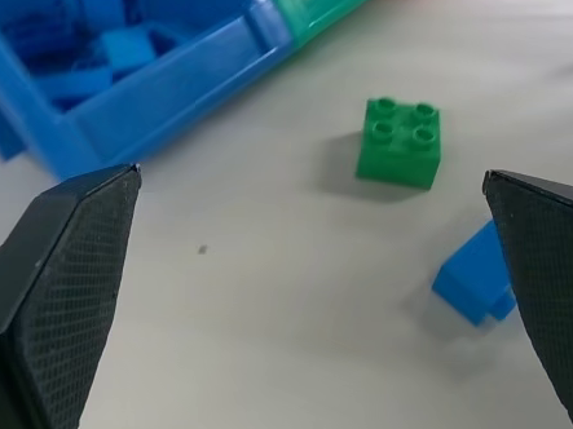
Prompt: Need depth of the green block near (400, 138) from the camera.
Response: Somewhere near 0.22 m.

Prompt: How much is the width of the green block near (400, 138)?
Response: 0.03 m, roughly.

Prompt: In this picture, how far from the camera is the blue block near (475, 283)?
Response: The camera is 0.17 m from the blue block near (475, 283).

